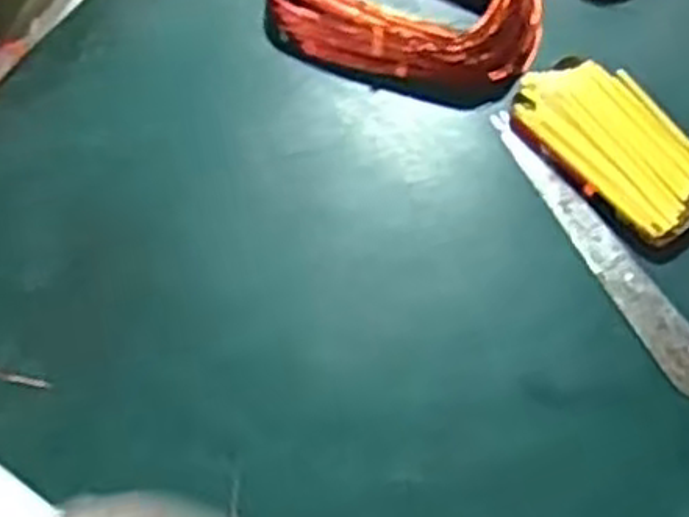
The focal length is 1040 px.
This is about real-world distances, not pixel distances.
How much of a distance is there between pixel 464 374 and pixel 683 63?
29.2 cm

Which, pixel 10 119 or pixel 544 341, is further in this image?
pixel 10 119

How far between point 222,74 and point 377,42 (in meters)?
0.11

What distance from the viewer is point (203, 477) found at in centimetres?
59.9

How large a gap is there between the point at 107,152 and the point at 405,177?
0.20 metres

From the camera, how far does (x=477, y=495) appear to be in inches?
23.54

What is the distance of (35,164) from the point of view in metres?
0.69

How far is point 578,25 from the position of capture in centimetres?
75.5

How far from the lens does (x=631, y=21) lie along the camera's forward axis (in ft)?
2.47

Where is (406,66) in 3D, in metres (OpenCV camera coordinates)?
(0.043, -0.132, 0.709)

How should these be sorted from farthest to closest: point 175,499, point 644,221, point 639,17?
point 639,17, point 644,221, point 175,499

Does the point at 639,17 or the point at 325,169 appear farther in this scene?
the point at 639,17

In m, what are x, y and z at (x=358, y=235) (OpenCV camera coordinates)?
(0.009, -0.015, 0.659)

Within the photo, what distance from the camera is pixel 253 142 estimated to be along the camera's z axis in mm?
696

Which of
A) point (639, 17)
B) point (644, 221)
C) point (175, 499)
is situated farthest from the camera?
point (639, 17)

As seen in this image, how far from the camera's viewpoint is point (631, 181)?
663 mm

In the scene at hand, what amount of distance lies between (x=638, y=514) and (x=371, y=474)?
15.4cm

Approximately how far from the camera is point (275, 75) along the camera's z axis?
724mm

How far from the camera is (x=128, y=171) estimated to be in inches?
26.79

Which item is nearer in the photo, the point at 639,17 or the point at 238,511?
the point at 238,511

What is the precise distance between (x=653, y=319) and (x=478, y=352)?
111 millimetres

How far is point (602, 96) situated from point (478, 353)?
0.659 ft

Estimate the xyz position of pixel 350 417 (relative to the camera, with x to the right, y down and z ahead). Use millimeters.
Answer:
(4, 94, 614)
